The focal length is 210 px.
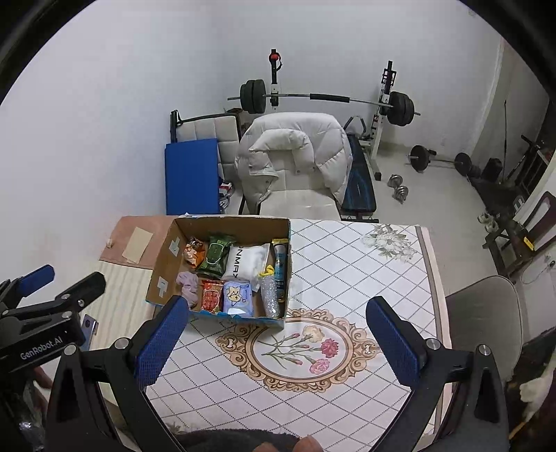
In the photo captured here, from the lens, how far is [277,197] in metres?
1.09

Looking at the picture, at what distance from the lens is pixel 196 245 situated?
534 mm

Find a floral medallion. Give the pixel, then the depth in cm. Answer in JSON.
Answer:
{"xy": [299, 349], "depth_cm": 43.2}

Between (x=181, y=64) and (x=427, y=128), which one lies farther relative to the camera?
(x=427, y=128)

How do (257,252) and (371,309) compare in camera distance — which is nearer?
(371,309)

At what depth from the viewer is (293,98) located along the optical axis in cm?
165.5

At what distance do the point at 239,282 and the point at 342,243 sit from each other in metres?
0.30

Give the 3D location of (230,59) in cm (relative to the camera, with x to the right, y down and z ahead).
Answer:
(-40.1, -152.9, 136.5)

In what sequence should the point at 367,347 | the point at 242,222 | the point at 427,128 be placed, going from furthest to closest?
1. the point at 427,128
2. the point at 242,222
3. the point at 367,347

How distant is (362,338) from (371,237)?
11.52 inches

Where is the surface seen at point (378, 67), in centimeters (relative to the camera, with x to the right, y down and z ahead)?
(90.6, -148.5, 128.8)

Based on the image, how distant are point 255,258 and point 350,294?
0.824ft

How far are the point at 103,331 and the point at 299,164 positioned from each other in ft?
3.46

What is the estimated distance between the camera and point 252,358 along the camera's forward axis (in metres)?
0.42

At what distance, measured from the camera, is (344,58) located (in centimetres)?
129.4

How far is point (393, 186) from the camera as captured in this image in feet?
5.41

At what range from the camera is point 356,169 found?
1581mm

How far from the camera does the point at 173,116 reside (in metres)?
0.92

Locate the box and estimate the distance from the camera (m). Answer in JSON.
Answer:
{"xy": [167, 264], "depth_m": 0.505}
